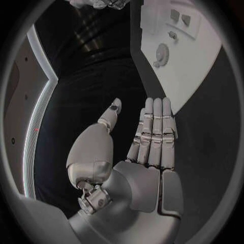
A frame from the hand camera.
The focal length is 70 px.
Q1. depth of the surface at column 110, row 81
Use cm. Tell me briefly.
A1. Close to 100.2 centimetres.

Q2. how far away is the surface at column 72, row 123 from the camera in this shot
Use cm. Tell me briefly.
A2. That's 77.2 centimetres.

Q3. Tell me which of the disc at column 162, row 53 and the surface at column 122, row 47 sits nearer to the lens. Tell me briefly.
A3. I'd say the disc at column 162, row 53.

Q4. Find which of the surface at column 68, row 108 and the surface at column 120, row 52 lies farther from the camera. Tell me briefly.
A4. I'd go with the surface at column 120, row 52.

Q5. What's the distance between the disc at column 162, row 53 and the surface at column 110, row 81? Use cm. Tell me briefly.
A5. The distance is about 97.7 centimetres.

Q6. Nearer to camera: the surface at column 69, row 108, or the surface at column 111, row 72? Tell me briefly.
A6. The surface at column 69, row 108, I think.

